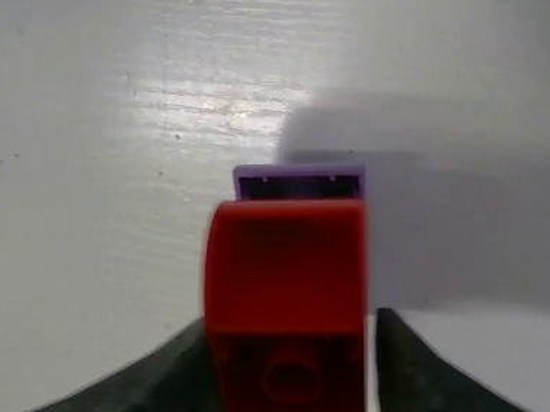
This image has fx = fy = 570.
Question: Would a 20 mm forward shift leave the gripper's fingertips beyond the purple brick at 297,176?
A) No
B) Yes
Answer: A

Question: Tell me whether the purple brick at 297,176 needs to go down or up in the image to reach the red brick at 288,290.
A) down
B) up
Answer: A

